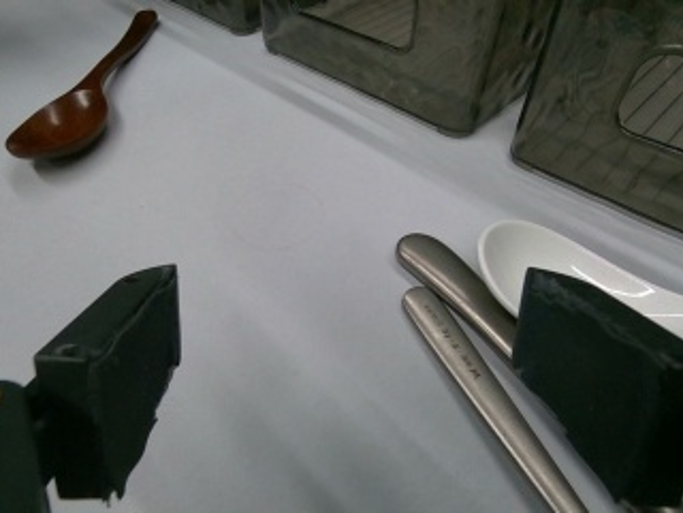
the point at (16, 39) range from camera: 31 cm
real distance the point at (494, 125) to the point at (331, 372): 15 cm
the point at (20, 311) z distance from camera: 16 cm
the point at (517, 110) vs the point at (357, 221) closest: the point at (357, 221)
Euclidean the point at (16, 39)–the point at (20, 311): 26 cm
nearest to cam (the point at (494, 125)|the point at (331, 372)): the point at (331, 372)
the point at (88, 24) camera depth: 32 cm
